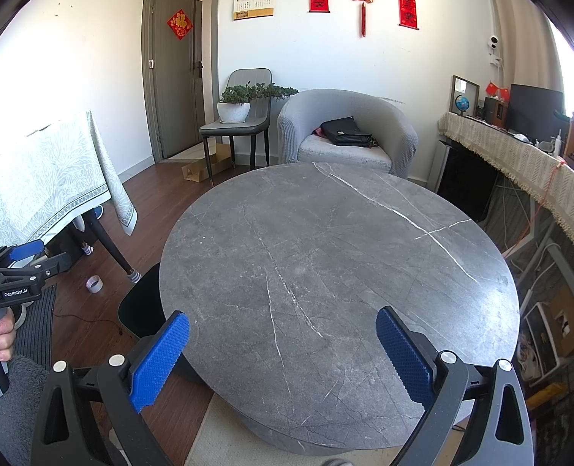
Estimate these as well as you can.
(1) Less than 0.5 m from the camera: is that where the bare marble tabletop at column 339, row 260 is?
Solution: Yes
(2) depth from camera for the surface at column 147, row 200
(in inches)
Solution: 57.2 in
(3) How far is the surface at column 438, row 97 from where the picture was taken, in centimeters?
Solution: 119.7 cm
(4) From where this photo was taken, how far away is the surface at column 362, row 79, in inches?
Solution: 51.4 in
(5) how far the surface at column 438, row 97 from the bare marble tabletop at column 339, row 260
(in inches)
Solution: 68.1 in
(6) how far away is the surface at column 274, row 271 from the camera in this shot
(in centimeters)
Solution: 22.5 cm
